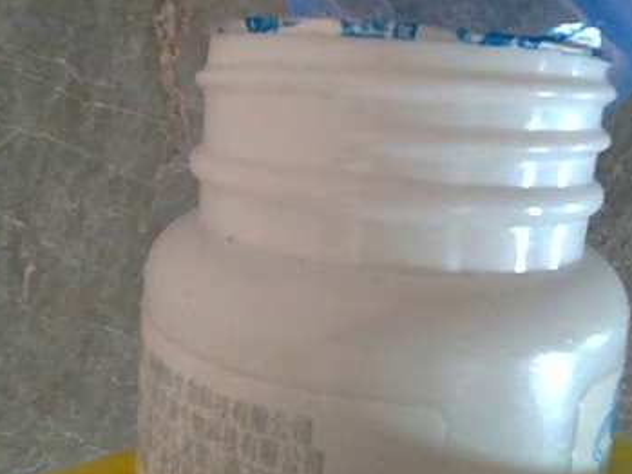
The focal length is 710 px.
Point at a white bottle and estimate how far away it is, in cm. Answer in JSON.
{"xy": [384, 326], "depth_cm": 5.4}
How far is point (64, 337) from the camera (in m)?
0.140
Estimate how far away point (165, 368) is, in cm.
6.2
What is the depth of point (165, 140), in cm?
12.1
